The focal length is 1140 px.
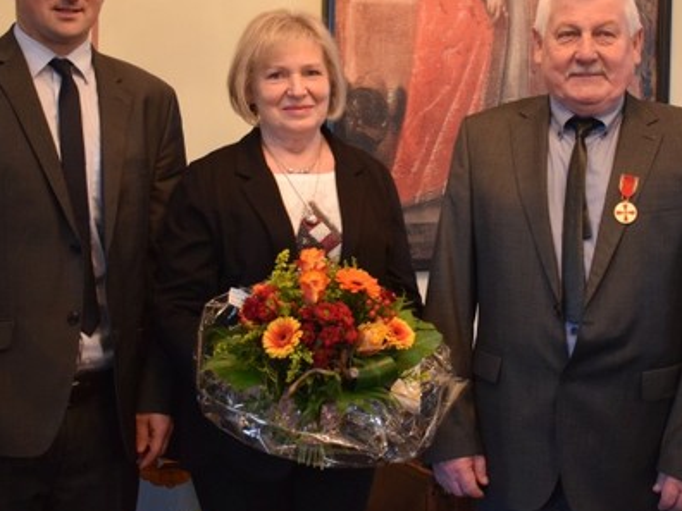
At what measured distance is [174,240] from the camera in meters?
2.39

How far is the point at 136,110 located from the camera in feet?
8.20

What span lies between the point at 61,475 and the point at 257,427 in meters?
0.52

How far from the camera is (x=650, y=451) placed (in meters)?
2.20

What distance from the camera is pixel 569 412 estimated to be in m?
2.19

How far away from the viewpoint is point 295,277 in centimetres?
209

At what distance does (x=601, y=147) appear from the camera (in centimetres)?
225

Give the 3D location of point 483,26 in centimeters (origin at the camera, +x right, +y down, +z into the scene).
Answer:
(48, -78, 382)

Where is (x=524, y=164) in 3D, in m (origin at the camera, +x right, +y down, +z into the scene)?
(0.37, -0.18, 2.26)

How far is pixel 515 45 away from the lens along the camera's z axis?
3.87 metres

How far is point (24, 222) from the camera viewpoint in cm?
230

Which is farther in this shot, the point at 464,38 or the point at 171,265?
the point at 464,38

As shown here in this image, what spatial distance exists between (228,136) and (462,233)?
1.42 metres

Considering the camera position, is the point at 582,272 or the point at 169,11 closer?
the point at 582,272

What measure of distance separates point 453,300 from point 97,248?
750 millimetres

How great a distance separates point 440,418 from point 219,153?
755 millimetres

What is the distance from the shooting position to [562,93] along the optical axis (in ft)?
7.33

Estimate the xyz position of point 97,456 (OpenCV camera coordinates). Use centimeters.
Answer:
(-50, 41, 241)

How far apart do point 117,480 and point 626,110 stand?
51.4 inches

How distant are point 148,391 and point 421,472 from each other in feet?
3.45

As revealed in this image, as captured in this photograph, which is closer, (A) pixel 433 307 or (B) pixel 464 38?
(A) pixel 433 307
